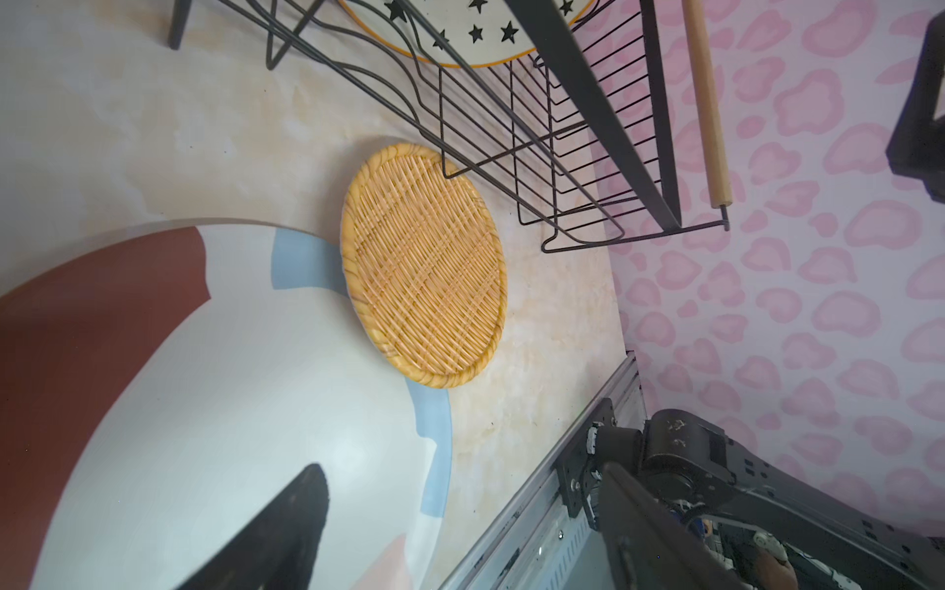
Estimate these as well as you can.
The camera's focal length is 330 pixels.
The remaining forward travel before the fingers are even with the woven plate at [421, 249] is 7.6 inches.
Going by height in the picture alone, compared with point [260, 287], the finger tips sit lower.
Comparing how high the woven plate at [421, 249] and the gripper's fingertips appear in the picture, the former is higher.
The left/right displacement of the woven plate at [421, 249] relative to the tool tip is 1.1 inches left.
